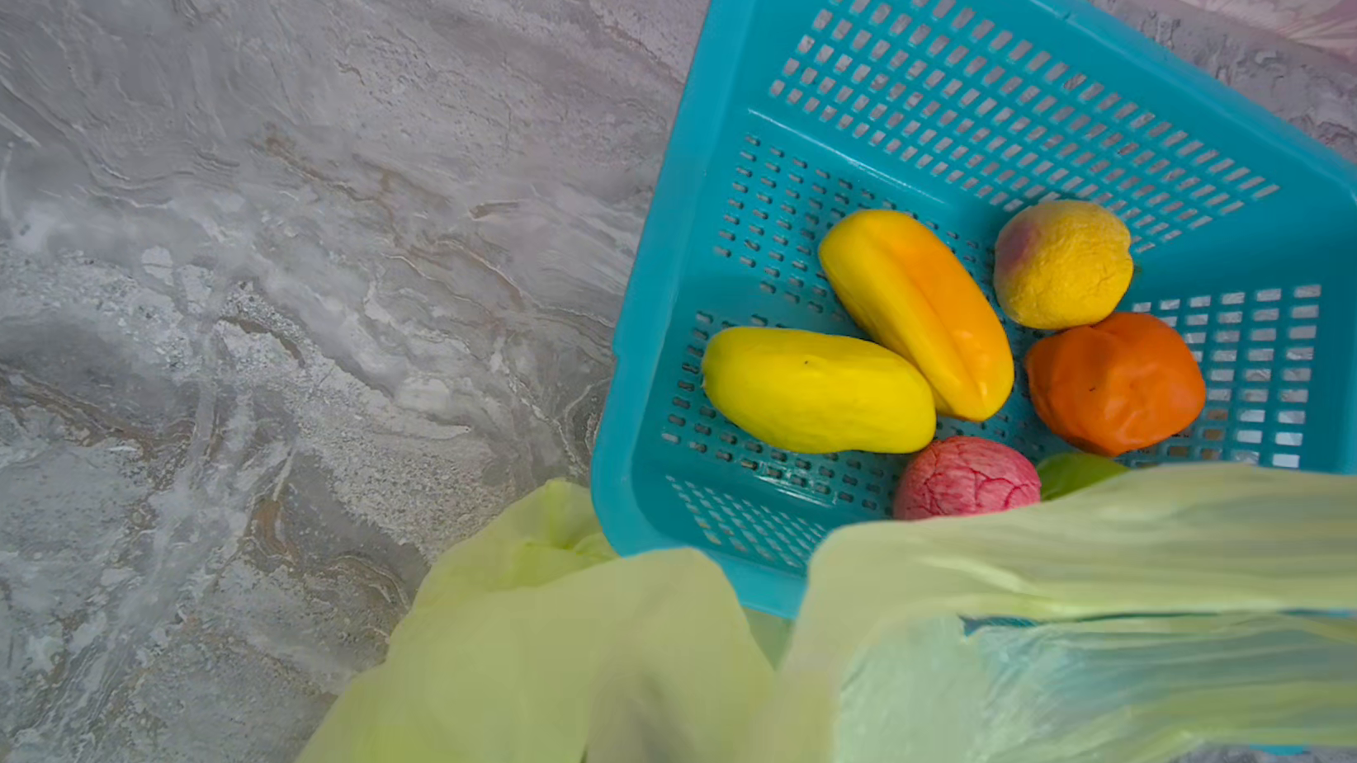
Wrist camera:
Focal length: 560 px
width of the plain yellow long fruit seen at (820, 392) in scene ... 5.3 cm.
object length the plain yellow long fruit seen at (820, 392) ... 11.5 cm.
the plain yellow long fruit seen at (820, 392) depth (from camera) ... 25.6 cm.
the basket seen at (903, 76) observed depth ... 27.5 cm.
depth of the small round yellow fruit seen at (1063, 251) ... 29.2 cm.
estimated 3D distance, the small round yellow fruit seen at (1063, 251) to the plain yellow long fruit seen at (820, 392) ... 16.0 cm.
